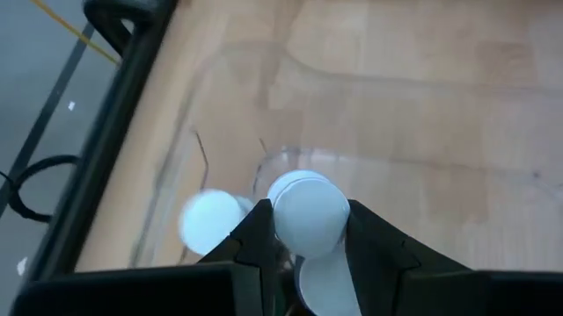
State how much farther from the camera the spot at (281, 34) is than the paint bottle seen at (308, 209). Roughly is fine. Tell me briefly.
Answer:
Roughly 18 cm.
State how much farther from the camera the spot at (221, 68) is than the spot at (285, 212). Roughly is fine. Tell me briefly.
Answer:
Roughly 17 cm.
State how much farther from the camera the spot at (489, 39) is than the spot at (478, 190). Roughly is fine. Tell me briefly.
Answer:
Roughly 4 cm.
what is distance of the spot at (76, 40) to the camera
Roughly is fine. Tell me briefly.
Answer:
Somewhere near 148 cm.
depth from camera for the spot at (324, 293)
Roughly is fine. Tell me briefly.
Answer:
Close to 10 cm.
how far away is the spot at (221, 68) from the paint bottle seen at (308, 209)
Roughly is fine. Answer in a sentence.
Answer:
It comes to 21 cm.
